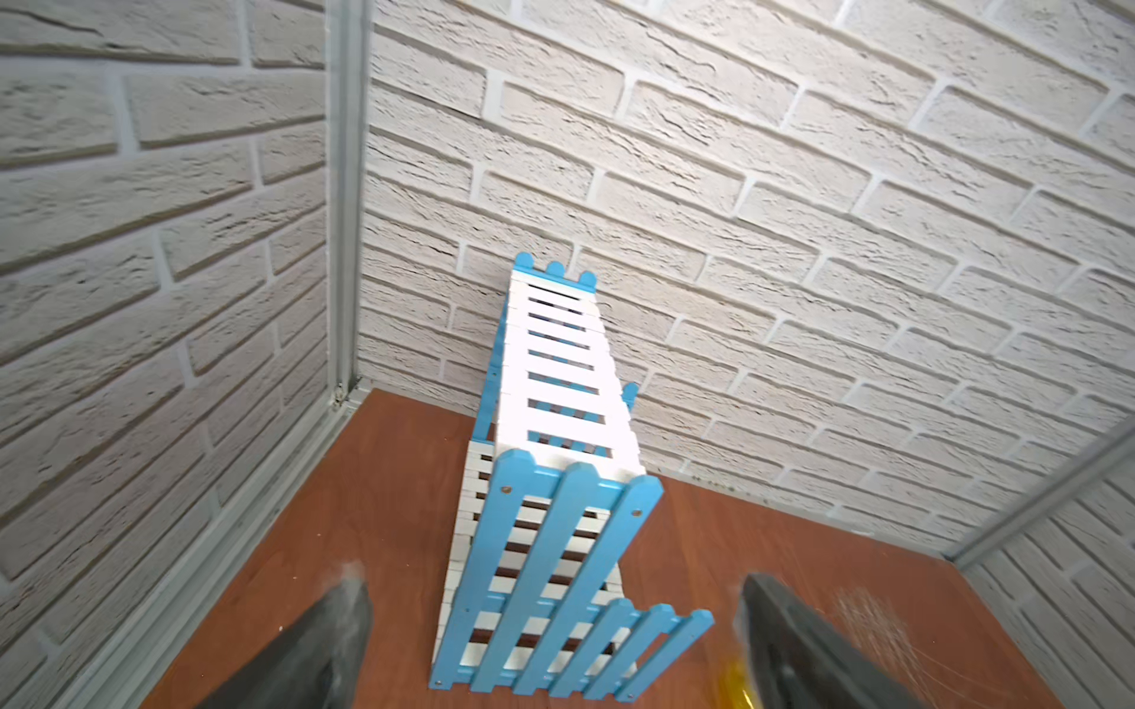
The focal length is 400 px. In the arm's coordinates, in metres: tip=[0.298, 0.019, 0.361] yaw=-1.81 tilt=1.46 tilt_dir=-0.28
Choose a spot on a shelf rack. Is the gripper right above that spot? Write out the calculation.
Shelf rack: pixel (553, 553)
Going straight down, the gripper lands: below the image
Error right in the image ≈ 0.042 m
Error up in the image ≈ 0.108 m
Image right, in the arm's axes = (cos(yaw), sin(yaw)) = (cos(-1.81), sin(-1.81)) = (-0.237, -0.972)
Image up, in the arm's axes = (-sin(yaw), cos(yaw)) = (0.972, -0.237)
Move = error right × image right + error up × image up = 0.042 × (-0.237, -0.972) + 0.108 × (0.972, -0.237) = (0.095, -0.066) m
New position = tip + move = (0.298, 0.019) + (0.095, -0.066) = (0.393, -0.047) m
Distance to move = √(0.095² + (-0.066)²) = 0.116 m
Lined up (within 0.02 m)? 0.116 ≥ 0.02, so no
